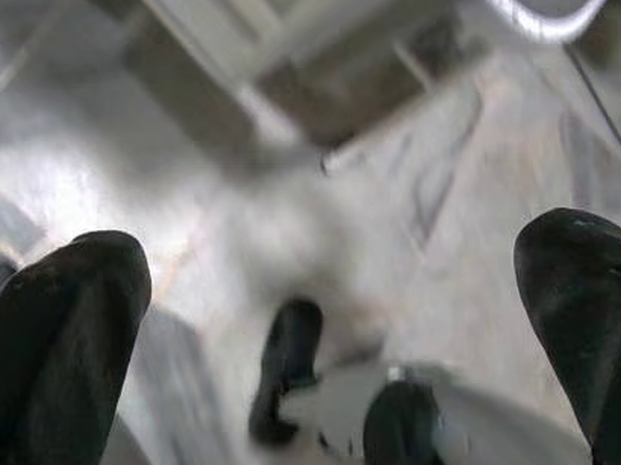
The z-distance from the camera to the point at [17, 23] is 64.9 centimetres.
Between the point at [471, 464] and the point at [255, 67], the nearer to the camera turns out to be the point at [471, 464].
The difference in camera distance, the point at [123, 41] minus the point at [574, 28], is 22.3 centimetres.
